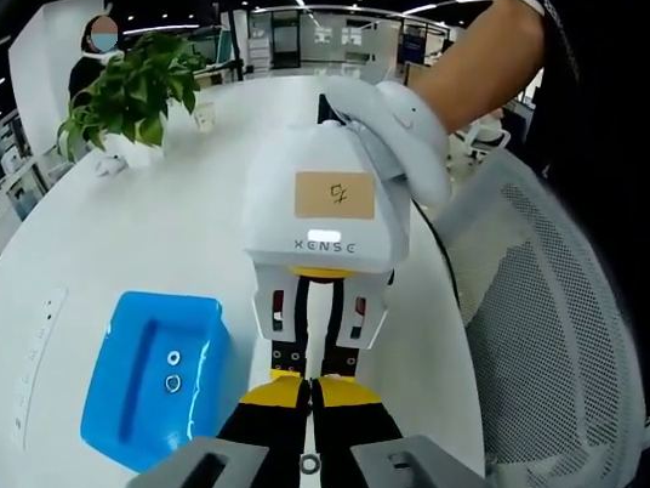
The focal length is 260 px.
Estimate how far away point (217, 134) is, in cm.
62.0
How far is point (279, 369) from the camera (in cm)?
16.0
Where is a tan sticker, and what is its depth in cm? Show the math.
Pixel: (325, 194)
Opposite edges: (295, 194), (374, 196)
Size in the image = sqrt((374 - 295)^2 + (196 - 194)^2) = 79 px
Physical size: about 2.6 cm
Distance from the camera = focal length * physical size / size in the image = 260 * 2.6 / 79 = 8.6 cm
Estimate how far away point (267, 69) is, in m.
5.056
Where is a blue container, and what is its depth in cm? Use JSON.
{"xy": [153, 393], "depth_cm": 19.8}
